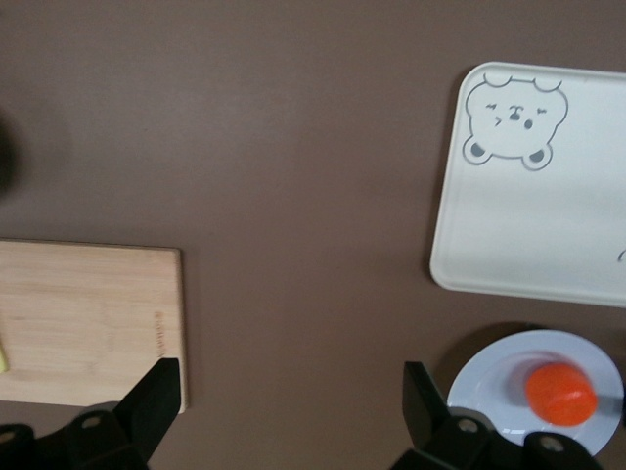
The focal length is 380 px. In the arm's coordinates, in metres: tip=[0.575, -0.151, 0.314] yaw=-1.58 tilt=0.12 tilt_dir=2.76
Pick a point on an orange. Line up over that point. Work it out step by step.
Orange: pixel (561, 397)
Spot straight below the gripper: (318, 238)
Offset right in the image ≈ 0.288 m
Offset up in the image ≈ -0.185 m
Image right, in the arm's axes = (cos(yaw), sin(yaw)) = (cos(-1.58), sin(-1.58)) = (-0.009, -1.000)
Image up, in the arm's axes = (-sin(yaw), cos(yaw)) = (1.000, -0.009)
Move = offset right × image right + offset up × image up = 0.288 × (-0.009, -1.000) + (-0.185) × (1.000, -0.009) = (-0.188, -0.286) m
Target = tip + move = (0.575, -0.151) + (-0.188, -0.286) = (0.387, -0.437) m
Distance to move = √((-0.188)² + (-0.286)²) = 0.342 m
Lined up before the move (within 0.02 m)? 0.342 ≥ 0.02, so no
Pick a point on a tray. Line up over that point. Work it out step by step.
Tray: pixel (531, 222)
Spot straight below the gripper: (318, 238)
Offset right in the image ≈ 0.261 m
Offset up in the image ≈ 0.016 m
Image right, in the arm's axes = (cos(yaw), sin(yaw)) = (cos(-1.58), sin(-1.58)) = (-0.009, -1.000)
Image up, in the arm's axes = (-sin(yaw), cos(yaw)) = (1.000, -0.009)
Move = offset right × image right + offset up × image up = 0.261 × (-0.009, -1.000) + 0.016 × (1.000, -0.009) = (0.014, -0.261) m
Target = tip + move = (0.575, -0.151) + (0.014, -0.261) = (0.589, -0.412) m
Distance to move = √(0.014² + (-0.261)²) = 0.261 m
Lined up before the move (within 0.02 m)? 0.261 ≥ 0.02, so no
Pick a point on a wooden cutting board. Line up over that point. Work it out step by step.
Wooden cutting board: pixel (92, 313)
Spot straight below the gripper: (318, 238)
Offset right in the image ≈ -0.304 m
Offset up in the image ≈ -0.096 m
Image right, in the arm's axes = (cos(yaw), sin(yaw)) = (cos(-1.58), sin(-1.58)) = (-0.009, -1.000)
Image up, in the arm's axes = (-sin(yaw), cos(yaw)) = (1.000, -0.009)
Move = offset right × image right + offset up × image up = -0.304 × (-0.009, -1.000) + (-0.096) × (1.000, -0.009) = (-0.093, 0.305) m
Target = tip + move = (0.575, -0.151) + (-0.093, 0.305) = (0.482, 0.154) m
Distance to move = √((-0.093)² + 0.305²) = 0.319 m
Lined up before the move (within 0.02 m)? 0.319 ≥ 0.02, so no
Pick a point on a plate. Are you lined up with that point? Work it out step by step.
Plate: pixel (487, 387)
Spot straight below the gripper: (318, 238)
Offset right in the image ≈ 0.222 m
Offset up in the image ≈ -0.205 m
Image right, in the arm's axes = (cos(yaw), sin(yaw)) = (cos(-1.58), sin(-1.58)) = (-0.009, -1.000)
Image up, in the arm's axes = (-sin(yaw), cos(yaw)) = (1.000, -0.009)
Move = offset right × image right + offset up × image up = 0.222 × (-0.009, -1.000) + (-0.205) × (1.000, -0.009) = (-0.207, -0.220) m
Target = tip + move = (0.575, -0.151) + (-0.207, -0.220) = (0.368, -0.371) m
Distance to move = √((-0.207)² + (-0.220)²) = 0.302 m
Lined up (within 0.02 m)? 0.302 ≥ 0.02, so no
